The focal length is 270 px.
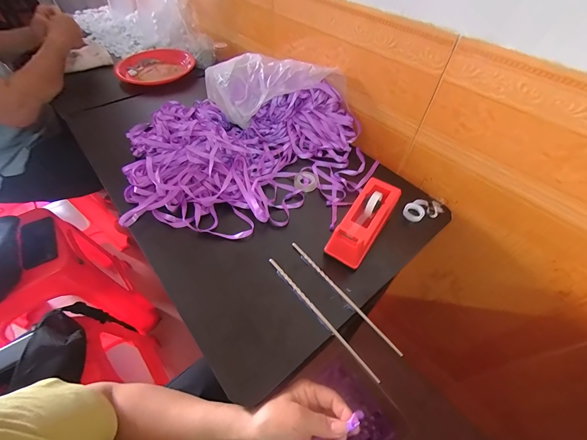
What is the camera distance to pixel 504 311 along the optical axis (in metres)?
0.62

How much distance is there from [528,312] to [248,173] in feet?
2.14

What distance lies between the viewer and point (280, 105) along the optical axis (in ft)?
2.07

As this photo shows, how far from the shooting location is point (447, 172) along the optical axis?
0.55 meters

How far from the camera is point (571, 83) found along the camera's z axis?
355 mm

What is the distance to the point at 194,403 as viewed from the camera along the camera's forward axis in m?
0.35

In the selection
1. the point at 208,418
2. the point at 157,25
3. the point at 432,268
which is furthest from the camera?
the point at 157,25

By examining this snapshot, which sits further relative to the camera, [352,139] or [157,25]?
[157,25]

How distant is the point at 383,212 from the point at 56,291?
35.77 inches

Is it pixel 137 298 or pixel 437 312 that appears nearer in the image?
pixel 437 312

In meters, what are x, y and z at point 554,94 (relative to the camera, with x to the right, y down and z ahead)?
(0.356, -0.171, 0.371)

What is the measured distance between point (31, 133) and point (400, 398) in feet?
4.65

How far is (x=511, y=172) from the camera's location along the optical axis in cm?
47.1

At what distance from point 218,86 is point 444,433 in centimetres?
114.2

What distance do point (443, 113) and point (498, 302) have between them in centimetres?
44.5

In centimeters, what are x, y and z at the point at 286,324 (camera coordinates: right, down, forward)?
(-1.0, 14.7, 38.2)

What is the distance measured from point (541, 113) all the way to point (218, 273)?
1.764 feet

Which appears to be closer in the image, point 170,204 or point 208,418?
point 208,418

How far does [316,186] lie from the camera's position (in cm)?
56.2

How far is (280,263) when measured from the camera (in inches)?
17.73

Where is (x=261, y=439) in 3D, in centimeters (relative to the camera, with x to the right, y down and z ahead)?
(-3.7, 25.1, 31.0)

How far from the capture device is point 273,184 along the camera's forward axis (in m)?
0.57

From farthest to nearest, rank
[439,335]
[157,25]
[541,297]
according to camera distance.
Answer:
[157,25] > [439,335] > [541,297]
